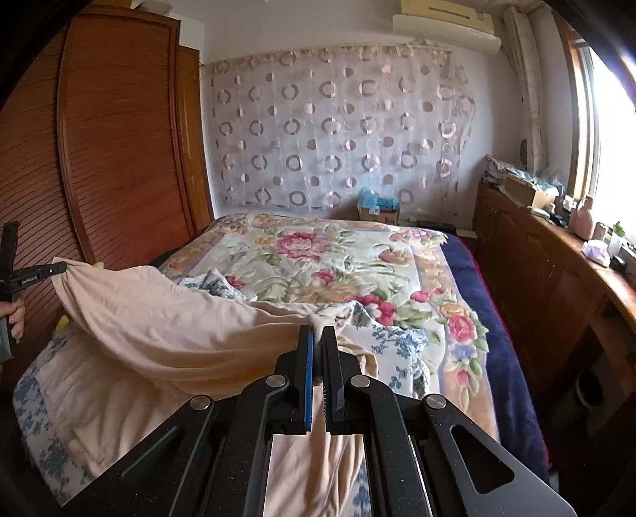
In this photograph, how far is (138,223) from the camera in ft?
3.10

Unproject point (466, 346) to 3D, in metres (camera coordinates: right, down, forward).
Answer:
(0.339, 0.166, 0.468)

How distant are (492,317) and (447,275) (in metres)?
0.22

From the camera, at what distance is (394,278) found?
0.71 m

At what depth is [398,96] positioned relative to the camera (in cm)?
134.6

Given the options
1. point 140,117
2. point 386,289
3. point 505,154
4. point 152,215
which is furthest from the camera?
point 505,154

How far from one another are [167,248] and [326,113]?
53.46 inches

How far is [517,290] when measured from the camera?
1.14m

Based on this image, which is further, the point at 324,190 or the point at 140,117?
the point at 324,190

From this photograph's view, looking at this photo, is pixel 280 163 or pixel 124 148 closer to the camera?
pixel 124 148

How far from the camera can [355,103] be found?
1.43 m

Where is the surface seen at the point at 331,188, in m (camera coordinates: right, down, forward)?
(0.127, -0.646, 1.839)

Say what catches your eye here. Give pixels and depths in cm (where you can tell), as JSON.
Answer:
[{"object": "wooden cabinet", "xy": [537, 278]}, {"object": "garment", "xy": [167, 318]}, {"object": "flowered quilt", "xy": [338, 263], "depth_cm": 80.3}]

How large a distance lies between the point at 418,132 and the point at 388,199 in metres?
0.58

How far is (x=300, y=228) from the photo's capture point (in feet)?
3.42

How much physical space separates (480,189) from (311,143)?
4.630 ft

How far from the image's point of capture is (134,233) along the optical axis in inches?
36.70

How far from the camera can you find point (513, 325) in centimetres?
113.8
